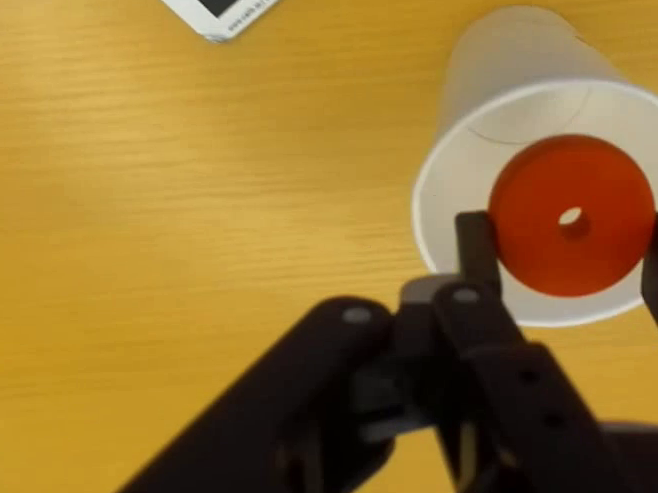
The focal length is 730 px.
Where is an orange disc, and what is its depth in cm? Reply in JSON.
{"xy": [571, 197], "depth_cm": 16.1}
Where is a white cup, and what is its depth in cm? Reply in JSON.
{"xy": [509, 87], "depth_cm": 18.9}
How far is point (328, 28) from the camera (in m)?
0.297
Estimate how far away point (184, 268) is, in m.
0.354
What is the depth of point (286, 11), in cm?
29.3
